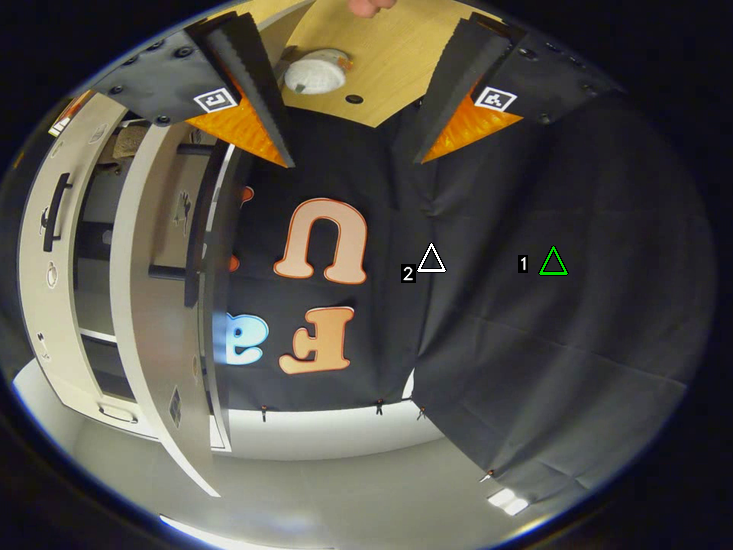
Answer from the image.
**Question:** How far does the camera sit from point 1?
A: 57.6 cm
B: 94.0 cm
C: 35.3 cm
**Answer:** A

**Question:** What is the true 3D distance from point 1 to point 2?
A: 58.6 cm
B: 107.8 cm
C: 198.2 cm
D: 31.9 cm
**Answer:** A

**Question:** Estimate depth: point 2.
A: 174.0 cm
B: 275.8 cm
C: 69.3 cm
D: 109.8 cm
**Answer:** D

